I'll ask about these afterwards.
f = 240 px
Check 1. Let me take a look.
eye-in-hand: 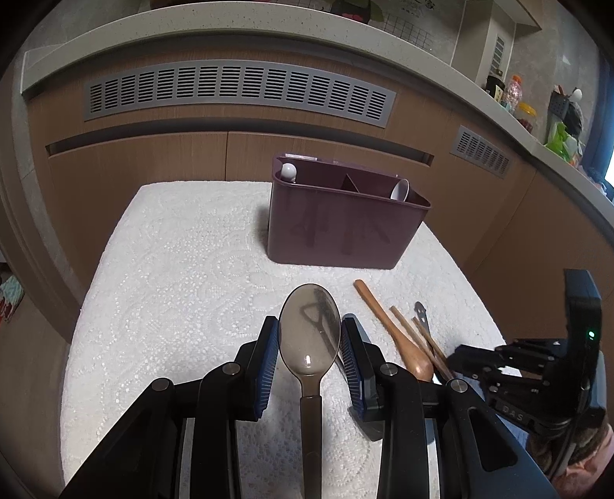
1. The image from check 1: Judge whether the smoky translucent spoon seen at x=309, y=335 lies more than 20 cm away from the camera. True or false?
false
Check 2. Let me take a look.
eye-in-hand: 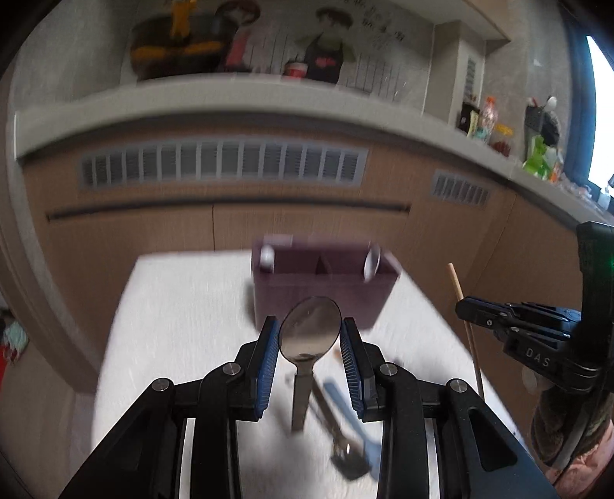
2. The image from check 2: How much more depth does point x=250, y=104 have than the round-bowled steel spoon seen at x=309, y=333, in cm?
Around 19.9 cm deeper.
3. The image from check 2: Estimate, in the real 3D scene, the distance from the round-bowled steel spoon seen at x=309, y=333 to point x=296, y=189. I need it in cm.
Around 36.0 cm.
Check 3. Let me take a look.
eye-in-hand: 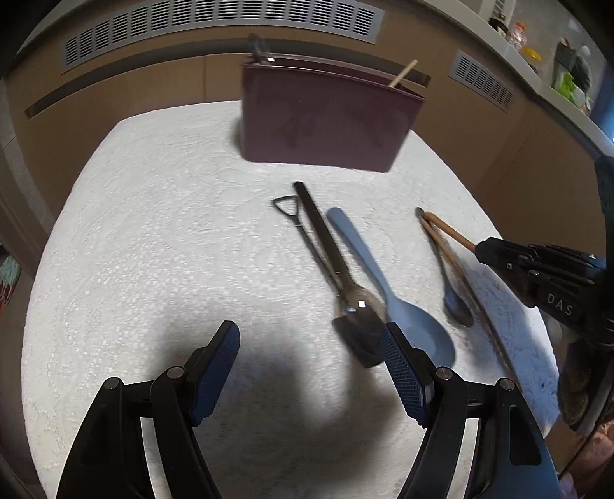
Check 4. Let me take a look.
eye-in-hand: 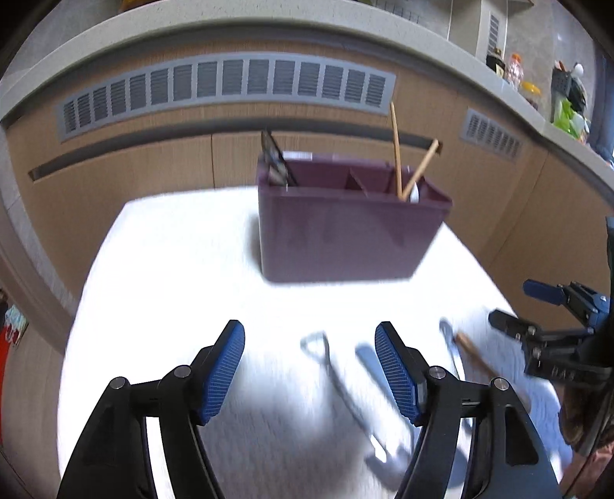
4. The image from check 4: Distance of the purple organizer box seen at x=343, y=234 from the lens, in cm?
Its depth is about 20.3 cm.
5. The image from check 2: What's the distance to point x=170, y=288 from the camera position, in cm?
It's roughly 35.1 cm from the lens.
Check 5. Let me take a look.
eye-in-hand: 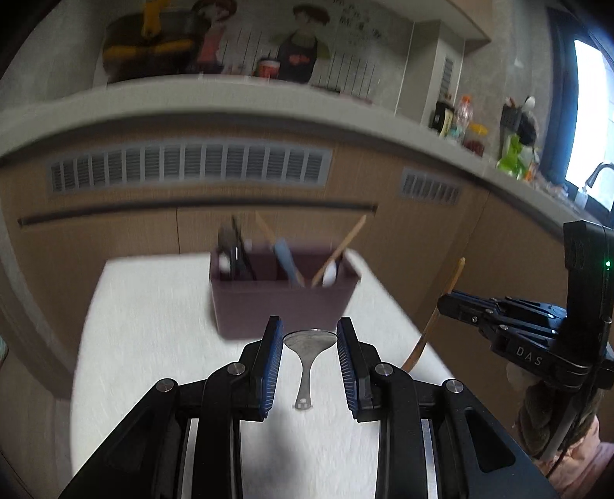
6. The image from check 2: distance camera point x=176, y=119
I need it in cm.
That's 31.5 cm.
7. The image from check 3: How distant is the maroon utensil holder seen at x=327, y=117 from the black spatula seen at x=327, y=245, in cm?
Around 12.6 cm, point to point.
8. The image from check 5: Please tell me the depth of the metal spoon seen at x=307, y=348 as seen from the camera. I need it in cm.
Approximately 12.7 cm.
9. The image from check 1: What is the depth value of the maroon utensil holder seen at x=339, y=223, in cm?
25.2 cm.
